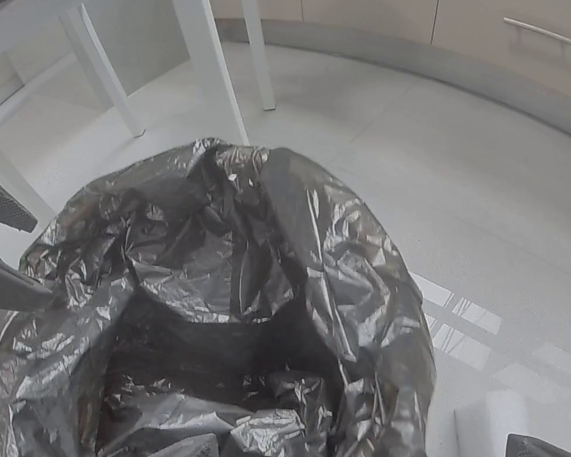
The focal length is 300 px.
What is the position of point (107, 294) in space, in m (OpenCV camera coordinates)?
(-0.109, 0.035, 0.174)

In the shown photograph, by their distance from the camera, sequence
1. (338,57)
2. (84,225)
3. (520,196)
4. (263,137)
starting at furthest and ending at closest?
(338,57), (263,137), (520,196), (84,225)

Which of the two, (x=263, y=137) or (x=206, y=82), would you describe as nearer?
(x=206, y=82)

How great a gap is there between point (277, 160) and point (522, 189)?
1.714 feet

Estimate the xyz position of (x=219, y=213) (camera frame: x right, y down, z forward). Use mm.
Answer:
(-39, -9, 184)

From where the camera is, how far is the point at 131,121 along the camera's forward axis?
0.714 meters

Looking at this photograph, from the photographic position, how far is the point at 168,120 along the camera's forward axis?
2.550 feet

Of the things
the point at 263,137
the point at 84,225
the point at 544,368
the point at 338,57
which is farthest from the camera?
the point at 338,57

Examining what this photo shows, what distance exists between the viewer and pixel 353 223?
5.08 inches

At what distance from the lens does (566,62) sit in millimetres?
426

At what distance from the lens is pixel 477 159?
1.704 ft

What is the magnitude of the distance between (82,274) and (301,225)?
13.8 cm

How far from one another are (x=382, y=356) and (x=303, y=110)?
67.8 cm

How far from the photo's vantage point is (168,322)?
194 millimetres

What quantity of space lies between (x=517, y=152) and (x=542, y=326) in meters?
0.399

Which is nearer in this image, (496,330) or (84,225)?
(84,225)

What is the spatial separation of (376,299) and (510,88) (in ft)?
2.587

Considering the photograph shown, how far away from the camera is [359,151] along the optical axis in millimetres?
571

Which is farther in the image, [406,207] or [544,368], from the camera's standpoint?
[406,207]

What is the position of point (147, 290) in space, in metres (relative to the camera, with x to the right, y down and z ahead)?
(-0.086, 0.035, 0.185)

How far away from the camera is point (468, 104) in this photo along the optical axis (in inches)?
25.71

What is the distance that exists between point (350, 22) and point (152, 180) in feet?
2.577

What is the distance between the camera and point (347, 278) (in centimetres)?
11.3
